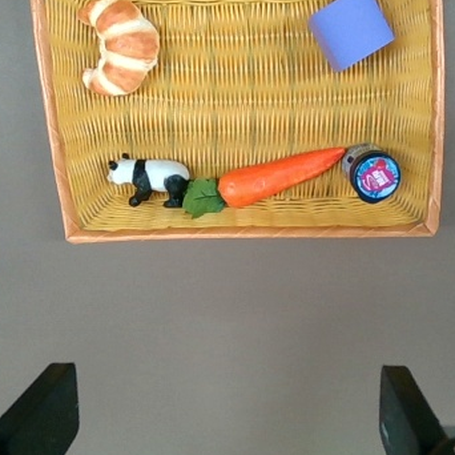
measured fingertip distance to the basket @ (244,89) (inches): 17.5
the croissant horizontal side vs hand: left
Aim at the croissant image vertical direction: up
